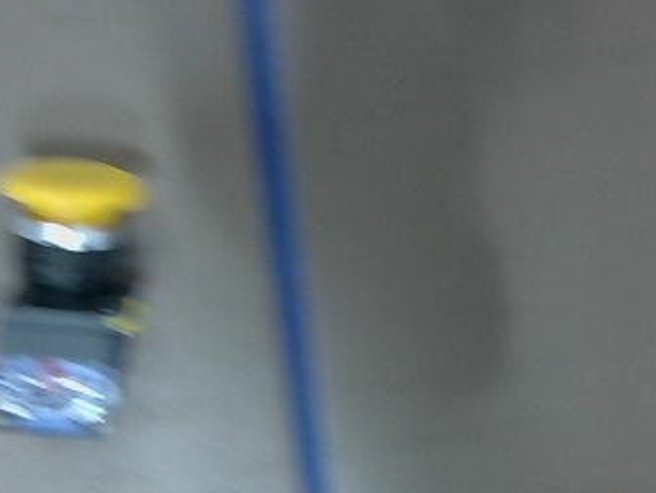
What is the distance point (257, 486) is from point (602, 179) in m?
0.145

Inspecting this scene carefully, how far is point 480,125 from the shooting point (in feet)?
0.874

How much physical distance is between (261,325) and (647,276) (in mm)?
121

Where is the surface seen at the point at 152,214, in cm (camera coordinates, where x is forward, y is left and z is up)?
(26.5, 5.1, 0.9)

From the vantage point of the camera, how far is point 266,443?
0.285 meters

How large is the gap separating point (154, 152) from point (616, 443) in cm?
17.4

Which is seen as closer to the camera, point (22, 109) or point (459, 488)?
point (22, 109)

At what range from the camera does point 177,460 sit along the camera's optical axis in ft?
0.934

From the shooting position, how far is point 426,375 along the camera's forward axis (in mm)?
283

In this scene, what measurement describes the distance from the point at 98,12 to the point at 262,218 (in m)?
0.073

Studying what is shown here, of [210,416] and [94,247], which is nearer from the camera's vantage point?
[94,247]

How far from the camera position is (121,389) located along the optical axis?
0.276 metres

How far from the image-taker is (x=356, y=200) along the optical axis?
269 millimetres

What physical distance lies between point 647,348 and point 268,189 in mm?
130

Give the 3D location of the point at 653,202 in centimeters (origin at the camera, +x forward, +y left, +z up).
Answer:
(27.5, -9.9, 1.3)

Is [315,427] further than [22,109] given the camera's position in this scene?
Yes

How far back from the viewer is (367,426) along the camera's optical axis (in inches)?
11.23

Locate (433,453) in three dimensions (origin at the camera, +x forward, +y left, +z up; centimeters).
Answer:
(28.8, -3.4, -6.7)

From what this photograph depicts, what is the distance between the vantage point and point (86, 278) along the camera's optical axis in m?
0.261

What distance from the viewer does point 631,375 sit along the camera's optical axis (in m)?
0.287

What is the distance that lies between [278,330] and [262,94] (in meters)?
0.071
